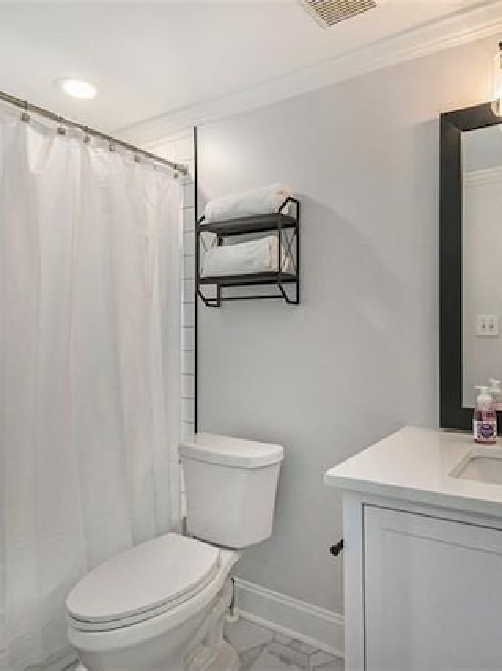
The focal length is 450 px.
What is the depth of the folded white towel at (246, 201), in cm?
180.4
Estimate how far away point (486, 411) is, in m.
1.401
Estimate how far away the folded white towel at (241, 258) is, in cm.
181.9
